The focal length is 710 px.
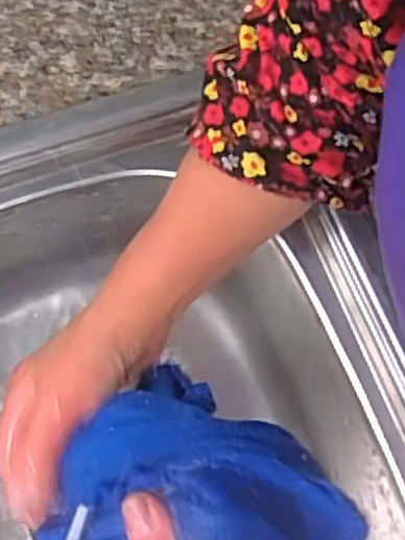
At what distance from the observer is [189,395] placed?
0.368m

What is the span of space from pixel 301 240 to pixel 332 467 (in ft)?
0.474

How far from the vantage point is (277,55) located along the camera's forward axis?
0.301m

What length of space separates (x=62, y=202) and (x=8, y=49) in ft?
0.320

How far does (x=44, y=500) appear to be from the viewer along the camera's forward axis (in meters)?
0.355

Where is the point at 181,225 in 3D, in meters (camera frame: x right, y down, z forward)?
(-0.011, -0.023, 0.350)

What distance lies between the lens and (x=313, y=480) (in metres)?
0.309

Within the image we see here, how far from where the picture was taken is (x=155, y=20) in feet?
1.364

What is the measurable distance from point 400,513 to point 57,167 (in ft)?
0.809

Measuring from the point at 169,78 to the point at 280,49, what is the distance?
0.122 meters

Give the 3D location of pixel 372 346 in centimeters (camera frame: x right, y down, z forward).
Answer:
(8.5, 3.6, 38.8)

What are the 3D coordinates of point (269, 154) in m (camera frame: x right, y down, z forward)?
(0.030, -0.052, 0.319)

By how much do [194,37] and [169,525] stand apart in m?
0.266

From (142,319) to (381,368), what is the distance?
4.88 inches

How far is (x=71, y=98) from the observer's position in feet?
1.303

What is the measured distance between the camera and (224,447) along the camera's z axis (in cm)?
31.1

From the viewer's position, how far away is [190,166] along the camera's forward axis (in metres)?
0.352

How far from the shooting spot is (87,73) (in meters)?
0.402
